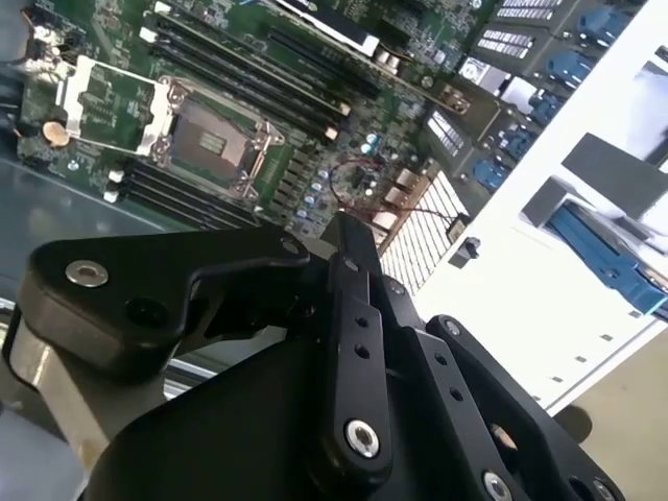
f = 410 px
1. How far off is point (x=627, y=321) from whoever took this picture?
18.2 inches.
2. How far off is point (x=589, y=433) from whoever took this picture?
73.2 inches.
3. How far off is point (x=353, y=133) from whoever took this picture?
12.9 inches.
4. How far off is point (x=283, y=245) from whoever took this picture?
4.3 inches.
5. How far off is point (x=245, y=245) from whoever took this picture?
3.9 inches.
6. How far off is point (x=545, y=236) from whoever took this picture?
15.9 inches.
